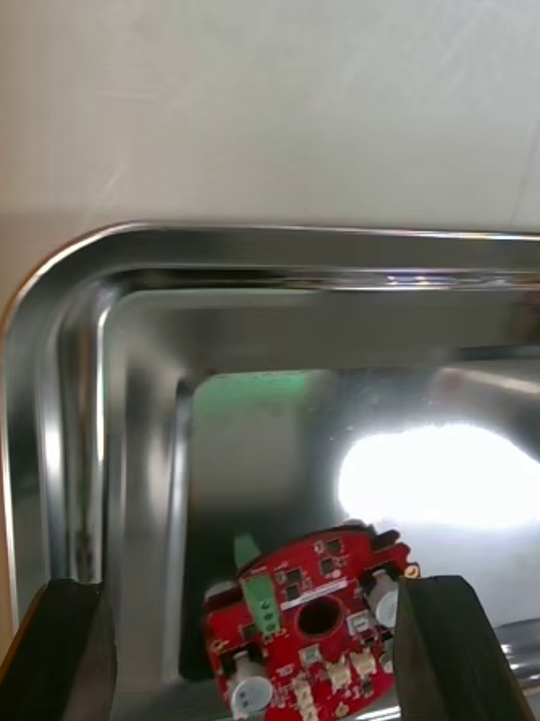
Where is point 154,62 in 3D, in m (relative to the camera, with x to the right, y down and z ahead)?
(-0.032, -0.081, 0.166)

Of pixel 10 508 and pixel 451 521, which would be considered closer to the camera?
pixel 10 508

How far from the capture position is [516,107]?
0.656 ft

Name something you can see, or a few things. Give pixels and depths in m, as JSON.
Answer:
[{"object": "metal tray", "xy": [83, 319], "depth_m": 0.184}]

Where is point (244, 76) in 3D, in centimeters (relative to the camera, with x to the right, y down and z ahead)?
(-0.7, -8.1, 17.4)

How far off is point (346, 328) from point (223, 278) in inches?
1.91

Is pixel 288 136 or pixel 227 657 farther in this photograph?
pixel 227 657

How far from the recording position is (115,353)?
199mm

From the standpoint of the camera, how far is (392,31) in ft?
0.586

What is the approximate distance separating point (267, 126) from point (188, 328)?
0.067 m

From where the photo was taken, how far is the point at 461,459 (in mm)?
263

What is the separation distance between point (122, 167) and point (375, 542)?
180 millimetres

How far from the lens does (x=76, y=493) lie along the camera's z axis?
8.14 inches

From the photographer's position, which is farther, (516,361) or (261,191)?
(516,361)

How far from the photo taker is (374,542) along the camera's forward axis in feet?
0.876

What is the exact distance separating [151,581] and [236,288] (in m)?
0.119

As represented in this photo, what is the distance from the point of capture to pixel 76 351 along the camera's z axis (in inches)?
7.43

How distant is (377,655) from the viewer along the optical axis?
0.278 meters
